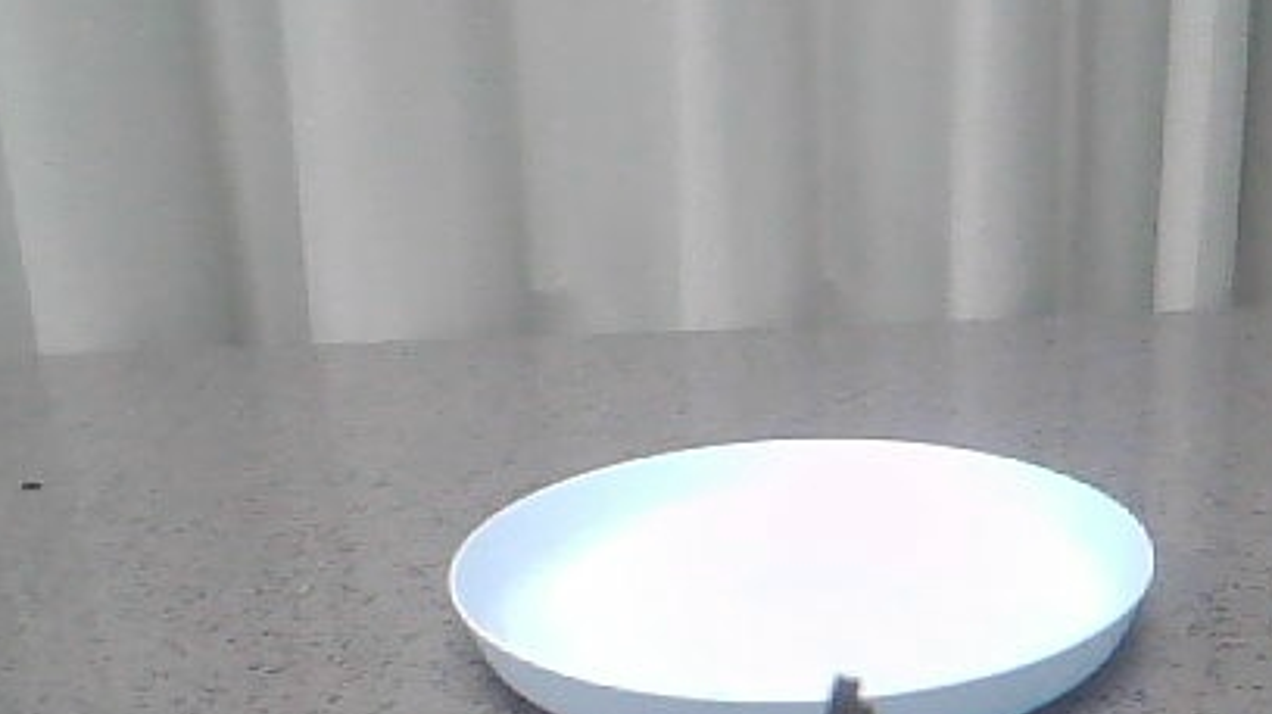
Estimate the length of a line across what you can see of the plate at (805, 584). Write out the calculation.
Actual span ~ 17.4 cm
Opposite edges: (453, 604), (1151, 585)
Span in pixels = sqrt((1151 - 453)**2 + (604 - 585)**2) = 698 px
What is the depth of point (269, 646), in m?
0.408
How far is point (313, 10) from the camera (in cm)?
69.0
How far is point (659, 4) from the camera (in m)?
0.708
